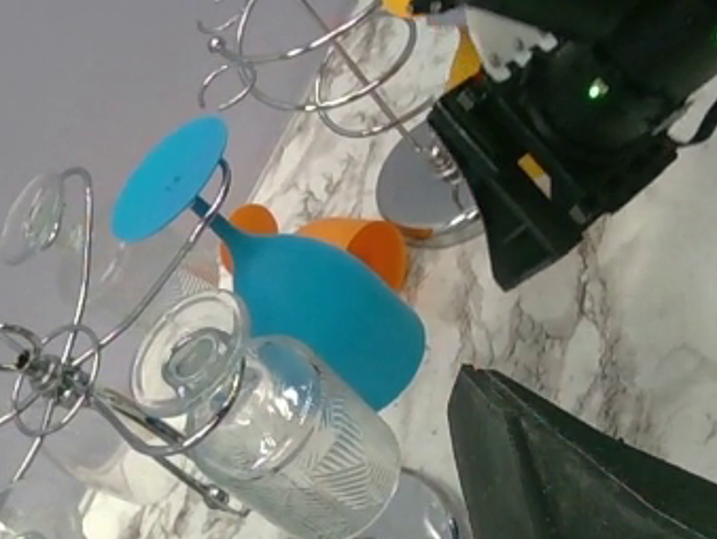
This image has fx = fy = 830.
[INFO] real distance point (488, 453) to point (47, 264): 69.0 cm
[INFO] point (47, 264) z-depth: 75.1 cm
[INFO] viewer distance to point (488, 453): 13.6 cm
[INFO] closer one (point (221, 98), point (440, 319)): point (440, 319)
